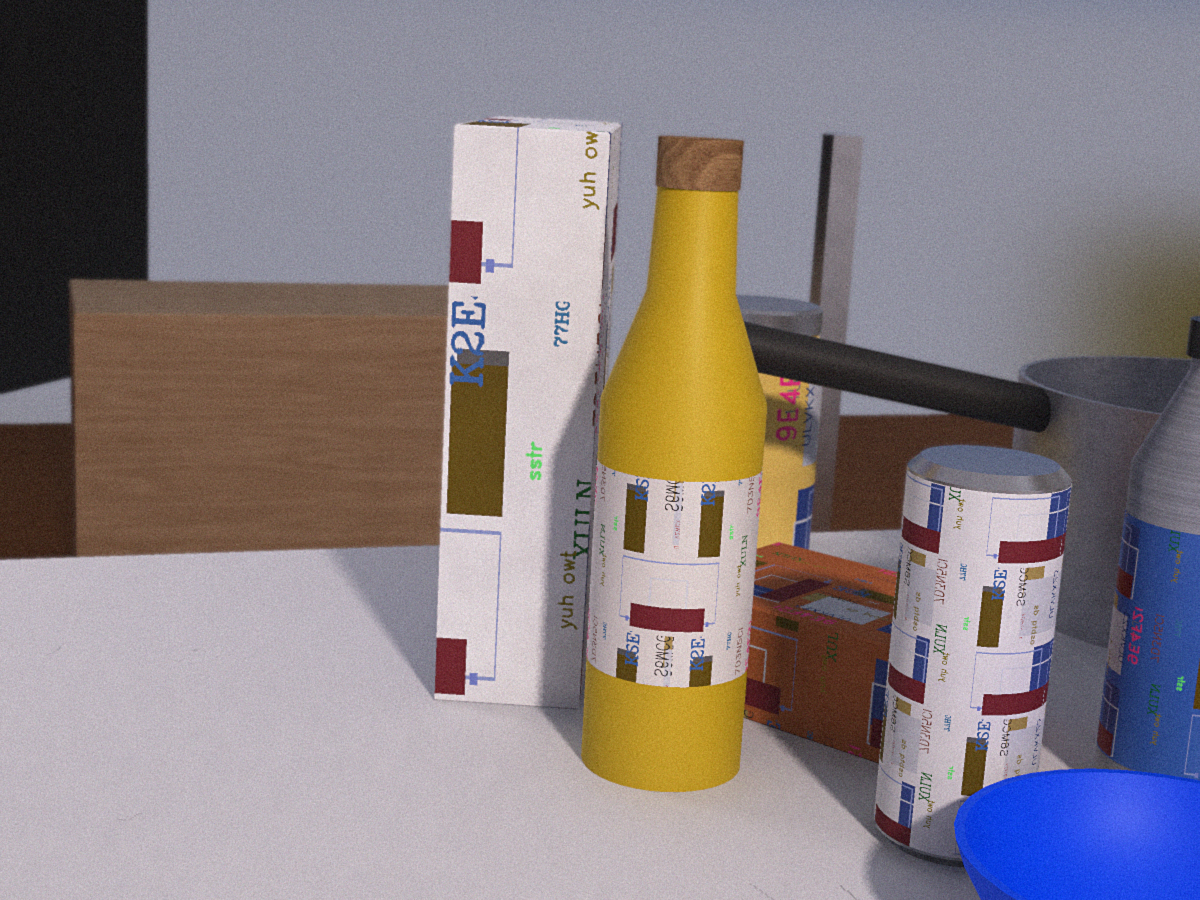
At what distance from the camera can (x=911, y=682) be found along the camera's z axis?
0.56 metres

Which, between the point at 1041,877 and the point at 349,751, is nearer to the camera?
the point at 1041,877

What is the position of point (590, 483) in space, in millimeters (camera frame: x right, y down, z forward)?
(-4, 13, 667)

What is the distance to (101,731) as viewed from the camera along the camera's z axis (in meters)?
0.64

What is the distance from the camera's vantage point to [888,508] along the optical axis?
4.49 metres

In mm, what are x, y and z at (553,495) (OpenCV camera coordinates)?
(-18, 18, 669)

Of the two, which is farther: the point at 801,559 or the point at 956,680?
the point at 801,559

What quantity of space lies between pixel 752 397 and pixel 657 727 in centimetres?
12.3

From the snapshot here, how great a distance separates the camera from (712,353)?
587 millimetres

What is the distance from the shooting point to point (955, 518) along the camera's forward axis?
0.54 m

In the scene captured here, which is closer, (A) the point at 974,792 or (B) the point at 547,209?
(A) the point at 974,792

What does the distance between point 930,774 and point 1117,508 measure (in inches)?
10.88

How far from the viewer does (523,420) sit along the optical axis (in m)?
0.66

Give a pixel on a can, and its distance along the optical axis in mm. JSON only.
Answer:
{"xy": [968, 636], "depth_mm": 545}

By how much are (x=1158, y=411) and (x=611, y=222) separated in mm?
388

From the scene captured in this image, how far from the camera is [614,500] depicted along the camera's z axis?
601mm

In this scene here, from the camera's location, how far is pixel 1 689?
676 millimetres

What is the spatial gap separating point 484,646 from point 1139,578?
0.830 ft
